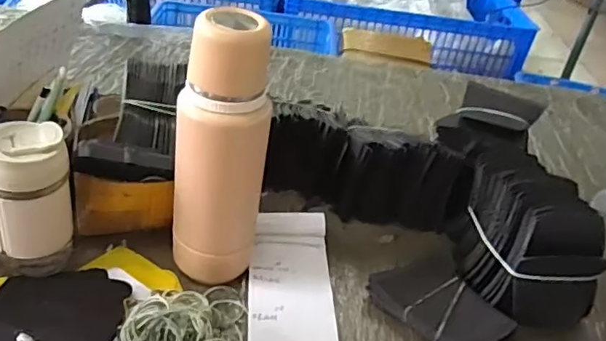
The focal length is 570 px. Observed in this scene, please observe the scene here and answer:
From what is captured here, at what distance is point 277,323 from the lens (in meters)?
0.565

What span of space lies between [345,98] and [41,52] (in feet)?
1.736

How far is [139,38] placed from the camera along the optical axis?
1146 mm

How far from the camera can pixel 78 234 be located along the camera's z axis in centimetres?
62.5

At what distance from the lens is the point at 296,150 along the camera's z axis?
2.442ft

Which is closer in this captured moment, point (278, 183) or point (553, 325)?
point (553, 325)

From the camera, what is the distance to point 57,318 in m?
0.505

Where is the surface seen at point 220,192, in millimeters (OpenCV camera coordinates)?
(-81, 21, 542)

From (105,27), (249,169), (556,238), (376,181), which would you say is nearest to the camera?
(249,169)

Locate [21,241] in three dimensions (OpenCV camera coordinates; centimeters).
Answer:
(-28.3, 7.1, 53.4)

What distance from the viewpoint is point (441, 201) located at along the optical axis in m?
0.738

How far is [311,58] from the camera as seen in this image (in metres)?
1.178

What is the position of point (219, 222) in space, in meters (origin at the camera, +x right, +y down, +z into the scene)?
(-0.085, 0.053, 0.558)

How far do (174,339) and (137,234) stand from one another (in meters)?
0.190

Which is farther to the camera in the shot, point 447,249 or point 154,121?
point 447,249

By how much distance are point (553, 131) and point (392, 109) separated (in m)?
0.267

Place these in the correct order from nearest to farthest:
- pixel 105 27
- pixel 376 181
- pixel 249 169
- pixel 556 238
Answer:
pixel 249 169 → pixel 556 238 → pixel 376 181 → pixel 105 27

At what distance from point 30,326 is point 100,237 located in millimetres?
161

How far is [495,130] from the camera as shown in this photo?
74.9cm

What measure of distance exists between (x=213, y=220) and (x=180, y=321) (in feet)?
0.337

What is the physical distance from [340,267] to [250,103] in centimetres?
24.1

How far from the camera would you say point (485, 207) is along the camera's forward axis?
0.661 meters

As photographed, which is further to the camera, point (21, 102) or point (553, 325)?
point (21, 102)
